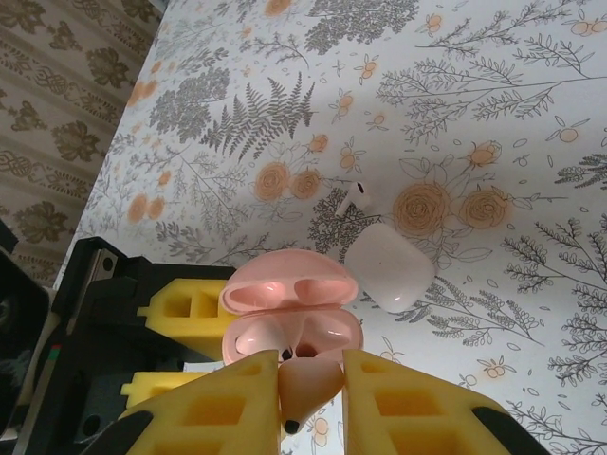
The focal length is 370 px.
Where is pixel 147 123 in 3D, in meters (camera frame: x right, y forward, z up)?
(-0.226, 0.524, 0.147)

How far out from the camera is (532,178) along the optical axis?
0.227 metres

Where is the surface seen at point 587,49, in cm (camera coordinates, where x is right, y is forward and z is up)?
(17.8, 23.2, 11.3)

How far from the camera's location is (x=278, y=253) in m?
0.130

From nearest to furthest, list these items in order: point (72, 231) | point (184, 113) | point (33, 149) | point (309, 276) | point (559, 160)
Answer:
point (309, 276) < point (559, 160) < point (184, 113) < point (33, 149) < point (72, 231)

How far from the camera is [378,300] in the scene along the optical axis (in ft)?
0.793

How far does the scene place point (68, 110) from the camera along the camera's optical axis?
59.3 cm

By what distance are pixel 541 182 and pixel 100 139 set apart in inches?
25.97

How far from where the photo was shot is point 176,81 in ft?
1.686

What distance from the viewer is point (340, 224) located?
294mm

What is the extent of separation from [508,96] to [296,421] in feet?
0.841

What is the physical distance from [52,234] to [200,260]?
14.84 inches

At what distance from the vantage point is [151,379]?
0.122 m

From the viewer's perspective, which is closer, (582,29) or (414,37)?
(582,29)

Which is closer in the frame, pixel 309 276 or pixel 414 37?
pixel 309 276

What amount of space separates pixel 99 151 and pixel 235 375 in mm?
678

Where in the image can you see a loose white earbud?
(361,195)

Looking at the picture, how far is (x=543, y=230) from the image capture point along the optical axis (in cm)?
21.5

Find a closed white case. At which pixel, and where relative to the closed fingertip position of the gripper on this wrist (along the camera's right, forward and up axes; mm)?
[389, 267], offset (52, 146, 9)
